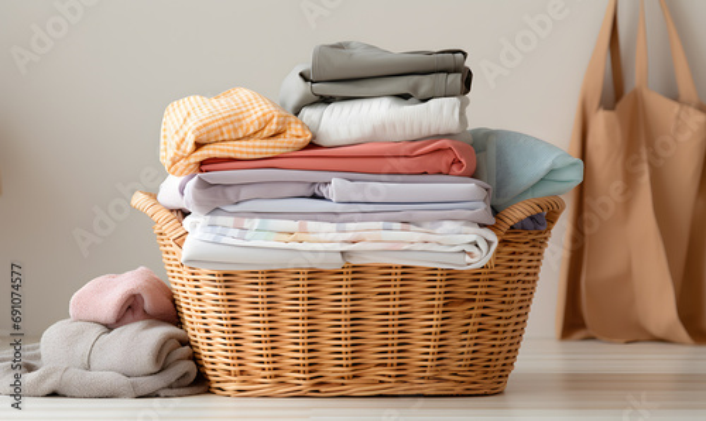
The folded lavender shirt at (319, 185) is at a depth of 153 centimetres.
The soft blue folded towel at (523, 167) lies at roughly 160 centimetres from the camera.
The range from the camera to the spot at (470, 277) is 155 centimetres.
